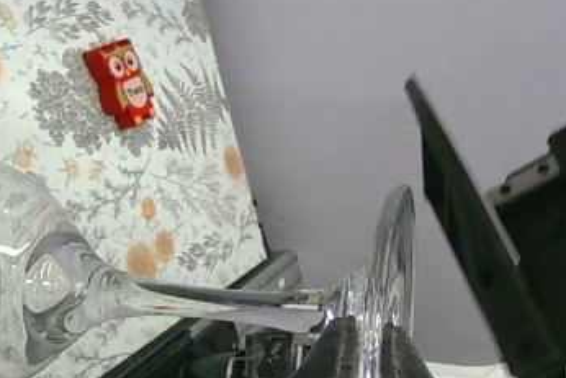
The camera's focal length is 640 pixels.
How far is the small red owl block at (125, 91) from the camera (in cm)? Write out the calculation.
Actual span ≈ 6.9 cm
Opposite edges: (107, 45), (138, 125)
Span in the image = √((138 - 107)² + (125 - 45)²) = 86 px
Distance from the camera = focal length × actual span / span in the image = 640 × 6.9 / 86 = 51.3 cm
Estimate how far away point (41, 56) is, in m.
0.485
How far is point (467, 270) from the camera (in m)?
0.273
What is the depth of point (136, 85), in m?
0.561
